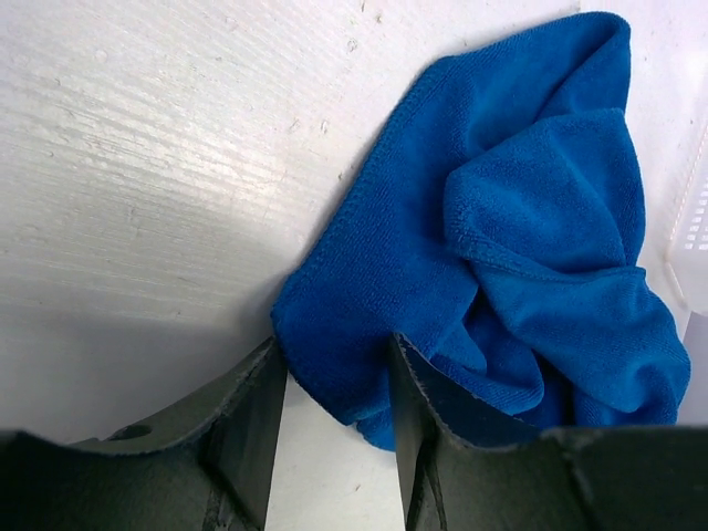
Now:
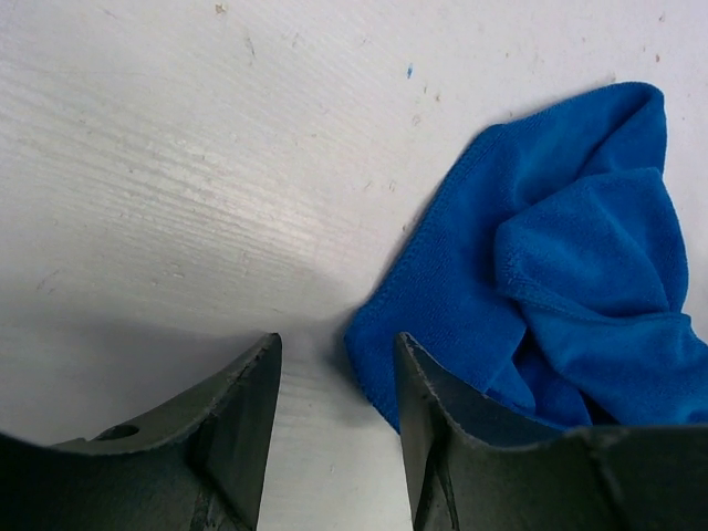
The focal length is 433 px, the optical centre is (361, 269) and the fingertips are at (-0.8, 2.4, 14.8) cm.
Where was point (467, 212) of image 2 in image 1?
[413, 160]
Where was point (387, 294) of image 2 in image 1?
[322, 258]
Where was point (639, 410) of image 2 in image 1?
[591, 368]
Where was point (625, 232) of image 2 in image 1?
[585, 181]
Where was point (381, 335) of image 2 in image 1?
[315, 306]
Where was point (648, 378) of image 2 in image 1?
[602, 336]
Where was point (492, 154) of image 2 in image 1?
[443, 91]
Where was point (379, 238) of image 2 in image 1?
[310, 189]
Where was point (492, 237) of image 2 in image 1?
[442, 187]
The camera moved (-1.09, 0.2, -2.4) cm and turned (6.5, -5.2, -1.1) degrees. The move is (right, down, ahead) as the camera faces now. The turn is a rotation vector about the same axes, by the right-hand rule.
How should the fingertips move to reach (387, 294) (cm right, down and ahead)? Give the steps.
In image 1: (322, 258)
Lens distortion: small
With the camera's turn undone = (322, 258) rotated by (-6.5, 5.2, 1.1) degrees = (361, 307)
Parallax in x = 361 − 387 = -26 px
Pixels from centre = 361 − 361 = 0 px
Depth = (focal length × move right − pixels from centre × move ahead) ÷ parallax = (433 × (-1.09) − 0 × (-2.4)) ÷ (-26) = (-471.97 − 0) ÷ (-26) = -471.97 ÷ (-26) = 18.2 cm
Right of the camera = (x − centre x) × depth ÷ focal length = (387 − 361) × 18.2 ÷ 433 = 1.1 cm
Down from the camera = (y − centre y) × depth ÷ focal length = (294 − 269) × 18.2 ÷ 433 = 1.1 cm
From the fingertips = (right, down, depth) − fingertips = (1.1, 1.1, 18.2) − (-0.8, 2.4, 14.8) = (1.9, -1.3, 3.4) cm
Between the fingers? no
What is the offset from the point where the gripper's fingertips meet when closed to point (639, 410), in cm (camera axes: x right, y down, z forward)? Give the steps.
In image 1: (591, 368)
Lens distortion: small
With the camera's turn undone = (591, 368) rotated by (-6.5, 5.2, 1.1) degrees = (651, 434)
Parallax in y = 434 − 410 = 24 px
Pixels from centre = 434 − 269 = 165 px
Depth = (focal length × move down − pixels from centre × move ahead) ÷ parallax = (433 × 0.2 − 165 × (-2.4)) ÷ 24 = (86.6 − (-396)) ÷ 24 = 482.6 ÷ 24 = 20.1 cm
Right of the camera ≈ 13.1 cm
Down from the camera ≈ 6.7 cm
From the fingertips = (right, down, depth) − fingertips = (13.1, 6.7, 20.1) − (-0.8, 2.4, 14.8) = (13.9, 4.3, 5.3) cm
Between the fingers? no
